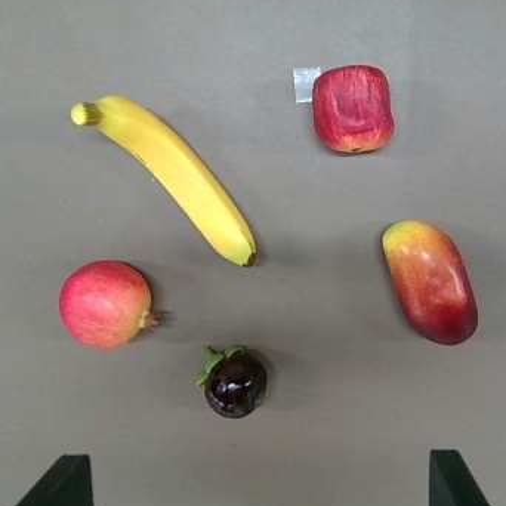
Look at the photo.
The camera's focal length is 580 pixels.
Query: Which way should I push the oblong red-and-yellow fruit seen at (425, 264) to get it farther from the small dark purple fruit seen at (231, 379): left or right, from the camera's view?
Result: right
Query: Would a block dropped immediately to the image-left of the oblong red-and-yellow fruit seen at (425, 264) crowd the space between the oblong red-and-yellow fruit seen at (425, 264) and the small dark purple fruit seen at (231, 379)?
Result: yes
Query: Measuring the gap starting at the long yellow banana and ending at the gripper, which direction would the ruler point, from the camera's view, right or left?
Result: right
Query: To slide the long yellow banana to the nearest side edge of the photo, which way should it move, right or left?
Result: left
